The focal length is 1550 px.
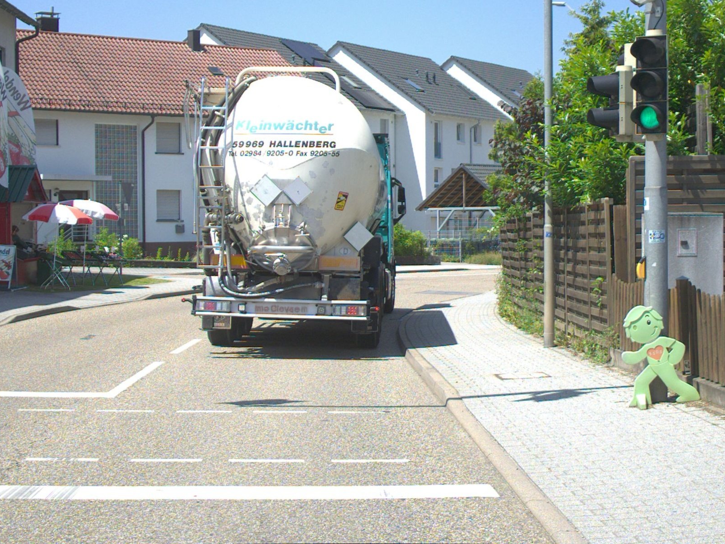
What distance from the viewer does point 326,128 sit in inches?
791

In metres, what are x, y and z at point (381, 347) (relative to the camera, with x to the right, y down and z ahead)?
(0.27, 1.07, 22.35)

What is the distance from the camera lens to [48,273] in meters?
40.7

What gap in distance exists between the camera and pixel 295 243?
20.0 m

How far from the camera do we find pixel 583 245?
19682mm

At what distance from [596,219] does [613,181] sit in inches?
49.0

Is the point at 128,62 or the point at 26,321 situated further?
the point at 128,62

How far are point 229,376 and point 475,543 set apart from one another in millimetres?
10240

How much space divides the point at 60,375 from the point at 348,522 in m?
9.60

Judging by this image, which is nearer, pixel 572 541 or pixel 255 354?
pixel 572 541

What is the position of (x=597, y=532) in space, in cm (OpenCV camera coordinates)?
(123, 136, 816)

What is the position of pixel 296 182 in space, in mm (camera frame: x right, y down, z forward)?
(-848, -1148, 19953)

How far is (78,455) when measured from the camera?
11.1 meters

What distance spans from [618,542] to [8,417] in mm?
7142

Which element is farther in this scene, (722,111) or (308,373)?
(308,373)

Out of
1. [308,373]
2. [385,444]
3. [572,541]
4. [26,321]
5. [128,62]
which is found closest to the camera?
[572,541]

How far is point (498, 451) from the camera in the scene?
1125 cm

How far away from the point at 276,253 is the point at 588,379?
5375 mm

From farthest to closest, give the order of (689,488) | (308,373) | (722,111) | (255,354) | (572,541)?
(255,354), (308,373), (722,111), (689,488), (572,541)

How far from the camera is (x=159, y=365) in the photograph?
1933 centimetres

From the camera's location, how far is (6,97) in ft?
145

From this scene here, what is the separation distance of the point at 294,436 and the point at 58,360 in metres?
7.92

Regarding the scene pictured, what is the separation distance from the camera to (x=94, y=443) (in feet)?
39.0
